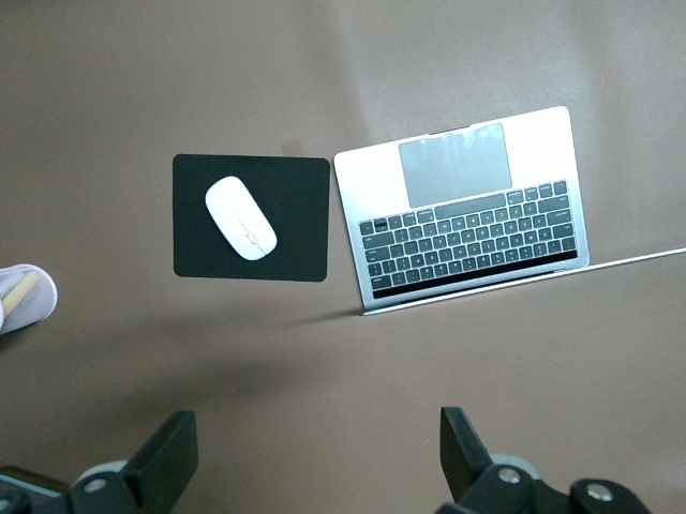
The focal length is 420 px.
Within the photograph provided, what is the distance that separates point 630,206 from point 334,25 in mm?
445

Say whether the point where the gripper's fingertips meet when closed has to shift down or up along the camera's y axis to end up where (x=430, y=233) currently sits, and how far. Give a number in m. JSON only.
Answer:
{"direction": "up", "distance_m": 0.098}

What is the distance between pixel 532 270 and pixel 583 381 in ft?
0.571

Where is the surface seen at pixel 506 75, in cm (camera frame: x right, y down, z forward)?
(20.2, -23.5, 52.0)

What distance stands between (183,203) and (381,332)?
12.30 inches

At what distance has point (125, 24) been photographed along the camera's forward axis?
52.1cm

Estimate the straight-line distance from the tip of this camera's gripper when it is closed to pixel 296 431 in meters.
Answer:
0.455

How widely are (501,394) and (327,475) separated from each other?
269mm

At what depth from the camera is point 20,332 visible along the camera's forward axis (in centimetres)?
57.1

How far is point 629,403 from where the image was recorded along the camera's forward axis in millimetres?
566

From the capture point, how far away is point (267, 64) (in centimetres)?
52.4

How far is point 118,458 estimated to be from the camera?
0.590m

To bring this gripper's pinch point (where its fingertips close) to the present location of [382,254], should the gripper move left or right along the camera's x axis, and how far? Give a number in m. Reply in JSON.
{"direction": "right", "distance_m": 0.057}

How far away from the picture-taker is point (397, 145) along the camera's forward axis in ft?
1.730

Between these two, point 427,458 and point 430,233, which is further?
point 427,458

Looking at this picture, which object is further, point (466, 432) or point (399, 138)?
point (399, 138)

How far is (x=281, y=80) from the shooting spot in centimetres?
52.6

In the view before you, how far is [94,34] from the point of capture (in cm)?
52.3

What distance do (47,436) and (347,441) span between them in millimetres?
429

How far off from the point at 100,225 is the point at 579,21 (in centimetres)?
66.8

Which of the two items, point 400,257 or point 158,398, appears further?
point 158,398

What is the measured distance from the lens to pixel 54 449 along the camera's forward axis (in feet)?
1.937

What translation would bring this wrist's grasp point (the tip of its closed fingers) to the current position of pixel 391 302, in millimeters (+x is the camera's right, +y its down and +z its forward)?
(71, -8, 388)

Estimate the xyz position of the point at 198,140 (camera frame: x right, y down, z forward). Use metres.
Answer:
(-0.191, -0.157, 0.536)

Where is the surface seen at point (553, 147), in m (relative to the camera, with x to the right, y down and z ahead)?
(0.263, -0.146, 0.524)
